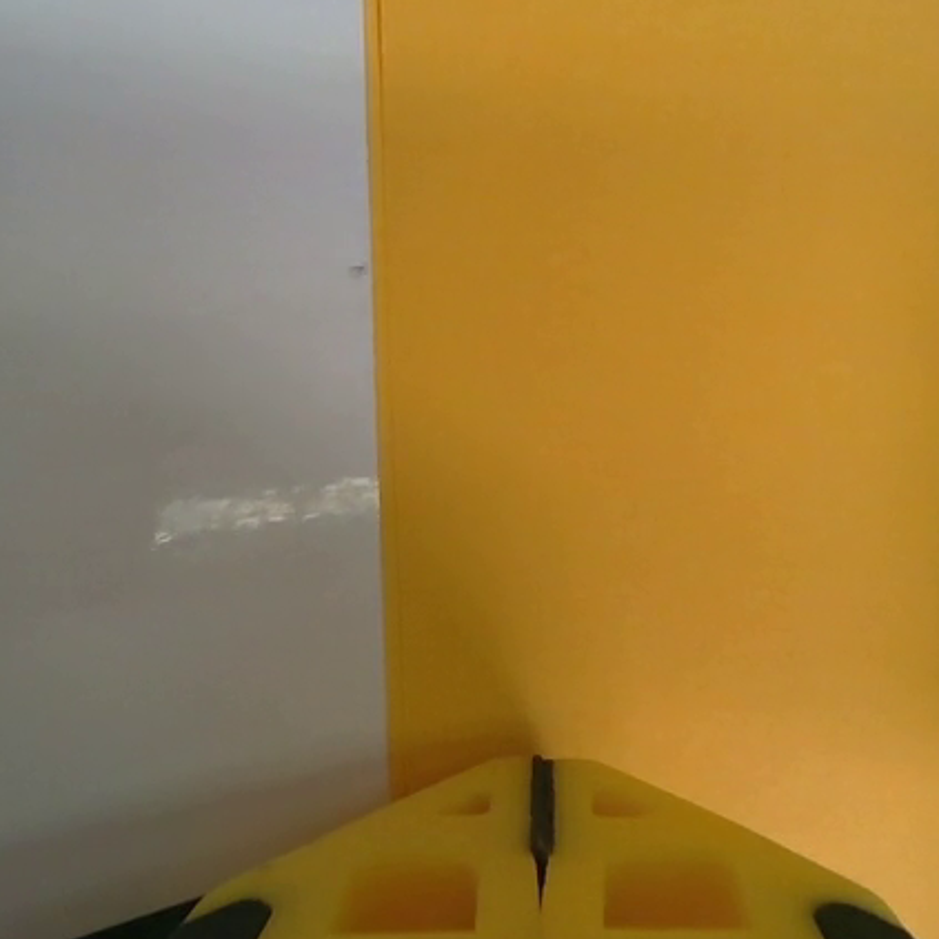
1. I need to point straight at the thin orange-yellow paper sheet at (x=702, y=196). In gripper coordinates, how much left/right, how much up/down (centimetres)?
2.0 centimetres to the right, 5.6 centimetres up
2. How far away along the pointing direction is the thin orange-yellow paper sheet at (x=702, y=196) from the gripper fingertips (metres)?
0.043 metres
